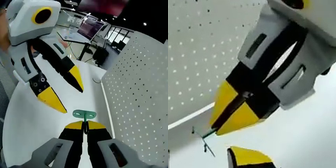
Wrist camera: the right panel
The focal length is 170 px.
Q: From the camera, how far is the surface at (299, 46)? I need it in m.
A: 0.14 meters
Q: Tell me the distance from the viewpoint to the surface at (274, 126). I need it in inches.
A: 14 inches
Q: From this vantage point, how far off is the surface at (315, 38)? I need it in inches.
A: 5 inches
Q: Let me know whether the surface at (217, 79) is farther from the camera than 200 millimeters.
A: Yes
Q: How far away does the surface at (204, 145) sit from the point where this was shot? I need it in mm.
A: 294 millimeters
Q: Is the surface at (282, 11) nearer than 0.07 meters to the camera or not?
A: No
